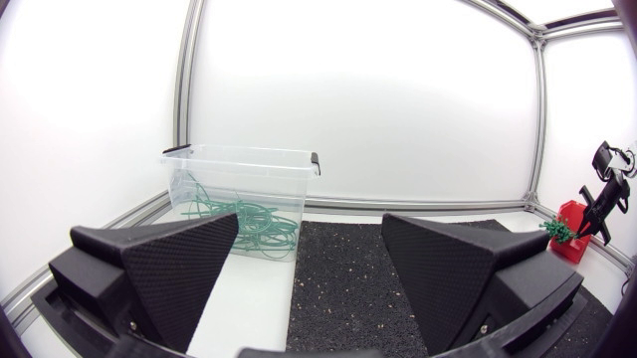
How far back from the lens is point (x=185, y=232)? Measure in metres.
I'd estimate 0.063 metres.
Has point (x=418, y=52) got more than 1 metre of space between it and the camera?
No.
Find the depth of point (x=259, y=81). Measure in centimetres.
It's about 58.9 centimetres away.
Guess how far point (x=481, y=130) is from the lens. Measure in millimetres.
It's roughly 600 millimetres from the lens.
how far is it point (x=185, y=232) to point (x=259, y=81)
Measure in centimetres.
It's about 59.1 centimetres.
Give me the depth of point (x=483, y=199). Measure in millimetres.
644 millimetres from the camera.
